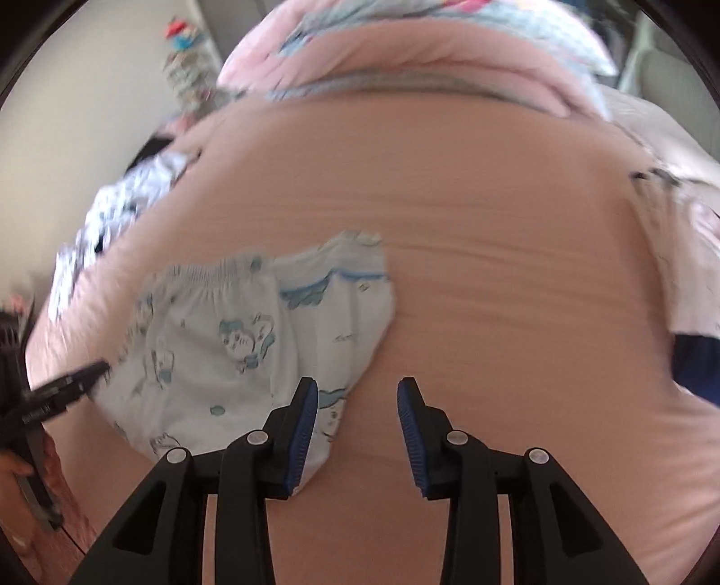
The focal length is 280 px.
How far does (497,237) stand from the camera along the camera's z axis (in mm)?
197

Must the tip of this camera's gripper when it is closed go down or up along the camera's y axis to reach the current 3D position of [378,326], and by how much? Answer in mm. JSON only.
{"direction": "up", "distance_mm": 30}

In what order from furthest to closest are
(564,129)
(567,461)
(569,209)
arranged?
(564,129)
(569,209)
(567,461)

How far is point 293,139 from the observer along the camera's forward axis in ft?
1.29

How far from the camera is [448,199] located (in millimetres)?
232

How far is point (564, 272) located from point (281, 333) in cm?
20.4

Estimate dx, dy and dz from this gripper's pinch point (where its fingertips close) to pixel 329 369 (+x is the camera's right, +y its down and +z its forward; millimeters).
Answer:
(-17, -8, 12)

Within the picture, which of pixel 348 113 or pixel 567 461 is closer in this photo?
pixel 567 461

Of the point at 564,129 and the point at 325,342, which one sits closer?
the point at 325,342

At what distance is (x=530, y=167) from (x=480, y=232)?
0.15 meters

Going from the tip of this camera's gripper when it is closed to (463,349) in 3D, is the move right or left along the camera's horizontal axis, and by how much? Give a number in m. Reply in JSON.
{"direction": "right", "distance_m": 0.061}

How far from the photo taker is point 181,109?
145.8 cm

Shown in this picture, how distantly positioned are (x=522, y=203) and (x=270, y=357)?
24.6 cm

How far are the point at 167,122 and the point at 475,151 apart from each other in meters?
2.36

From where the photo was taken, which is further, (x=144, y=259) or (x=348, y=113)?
(x=348, y=113)

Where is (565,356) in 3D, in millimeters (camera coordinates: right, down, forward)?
(129, 27, 138)

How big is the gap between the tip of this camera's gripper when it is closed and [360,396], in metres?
0.03

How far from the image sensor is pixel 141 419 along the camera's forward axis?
13.8cm

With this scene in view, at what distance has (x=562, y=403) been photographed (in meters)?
0.12

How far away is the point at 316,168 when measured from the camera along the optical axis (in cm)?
31.1

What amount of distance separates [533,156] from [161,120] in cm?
248.7

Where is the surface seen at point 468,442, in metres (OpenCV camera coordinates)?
(0.030, 0.036, 0.068)

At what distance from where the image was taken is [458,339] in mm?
162

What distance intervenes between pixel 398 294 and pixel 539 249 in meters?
0.12

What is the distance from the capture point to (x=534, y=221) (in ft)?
0.65

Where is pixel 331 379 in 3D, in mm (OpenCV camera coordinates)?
(-15, 34, 141)

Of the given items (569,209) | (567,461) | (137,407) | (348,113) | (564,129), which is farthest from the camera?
(348,113)
